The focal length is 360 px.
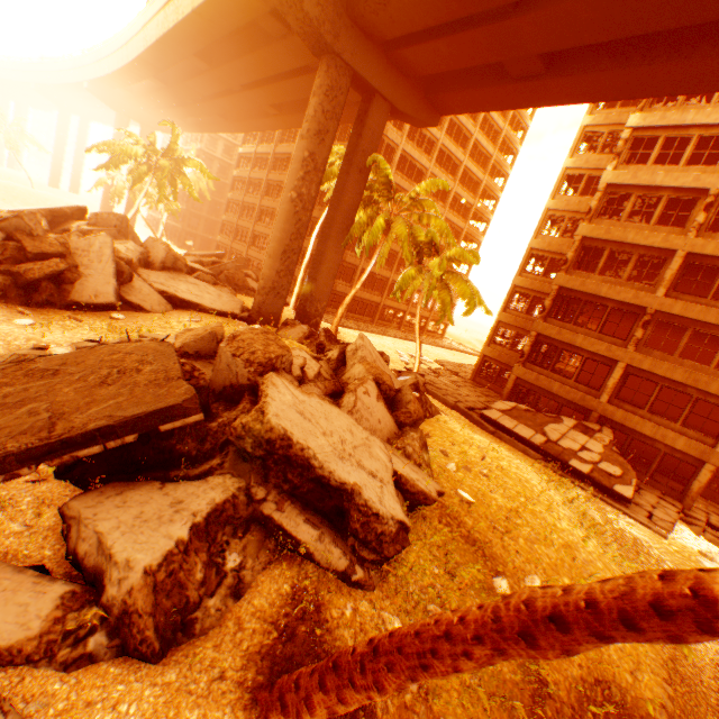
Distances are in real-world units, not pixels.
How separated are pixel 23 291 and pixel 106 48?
4249 centimetres

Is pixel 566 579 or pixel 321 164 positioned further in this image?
pixel 321 164

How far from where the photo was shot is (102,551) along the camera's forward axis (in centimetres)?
391

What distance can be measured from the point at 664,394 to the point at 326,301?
28.5 m

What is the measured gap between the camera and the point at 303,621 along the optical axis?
14.4ft

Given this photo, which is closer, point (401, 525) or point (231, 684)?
point (231, 684)

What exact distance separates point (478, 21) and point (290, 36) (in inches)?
422

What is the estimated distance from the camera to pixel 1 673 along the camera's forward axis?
3.14m

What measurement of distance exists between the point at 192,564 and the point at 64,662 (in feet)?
4.01

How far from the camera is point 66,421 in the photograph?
4.21m

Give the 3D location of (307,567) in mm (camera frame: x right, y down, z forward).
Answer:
(-726, 2896, 4996)

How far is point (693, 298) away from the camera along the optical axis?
17.5 metres

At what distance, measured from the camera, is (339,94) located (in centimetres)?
1767

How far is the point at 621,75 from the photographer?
14.1 meters

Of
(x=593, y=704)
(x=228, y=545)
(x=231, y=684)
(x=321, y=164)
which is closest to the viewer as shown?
(x=231, y=684)

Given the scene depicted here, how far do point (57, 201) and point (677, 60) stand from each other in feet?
239

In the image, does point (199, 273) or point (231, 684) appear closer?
point (231, 684)

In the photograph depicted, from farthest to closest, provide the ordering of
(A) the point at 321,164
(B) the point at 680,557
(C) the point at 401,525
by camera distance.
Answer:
(A) the point at 321,164 > (B) the point at 680,557 > (C) the point at 401,525

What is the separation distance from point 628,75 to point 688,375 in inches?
525

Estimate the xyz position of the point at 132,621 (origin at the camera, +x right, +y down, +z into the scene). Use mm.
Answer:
(-2246, 2590, 3549)

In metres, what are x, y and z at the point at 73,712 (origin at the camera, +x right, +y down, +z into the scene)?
(-2.39, 2.96, 3.01)

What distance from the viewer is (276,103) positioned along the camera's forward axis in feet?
96.0

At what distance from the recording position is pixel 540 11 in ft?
41.4
